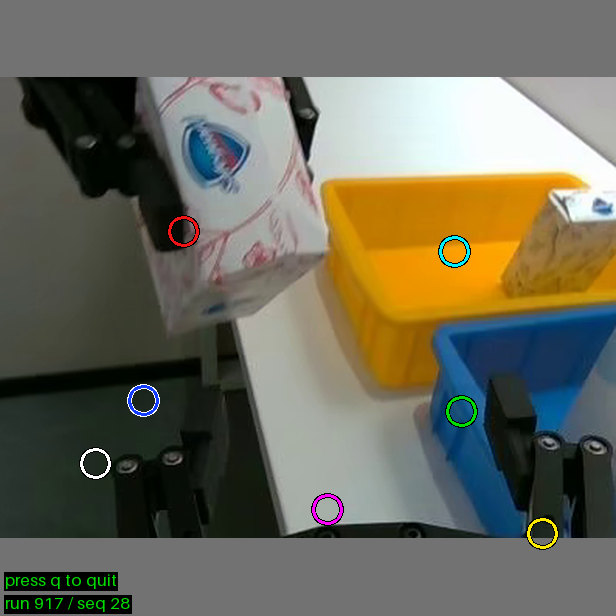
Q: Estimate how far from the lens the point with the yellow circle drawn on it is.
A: 13.0 centimetres
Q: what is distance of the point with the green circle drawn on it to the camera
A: 33.5 centimetres
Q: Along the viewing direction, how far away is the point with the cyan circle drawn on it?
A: 55.1 centimetres
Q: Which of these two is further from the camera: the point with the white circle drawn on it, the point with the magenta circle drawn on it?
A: the point with the white circle drawn on it
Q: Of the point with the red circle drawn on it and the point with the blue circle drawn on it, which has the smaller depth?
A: the point with the red circle drawn on it
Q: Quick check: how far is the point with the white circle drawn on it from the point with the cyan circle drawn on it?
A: 90.5 centimetres
